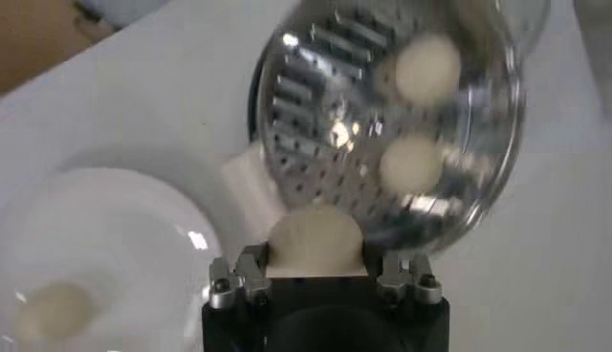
Camera distance of the steamer at (316, 106)? Answer in centimetres.
Answer:
35.6
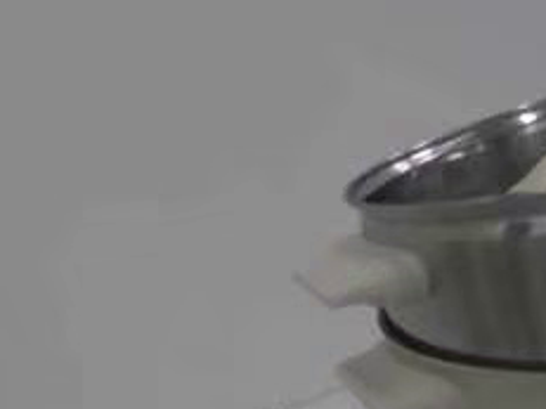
Camera distance of the spot at pixel (10, 206)? Answer in centimetres.
Answer:
62.3
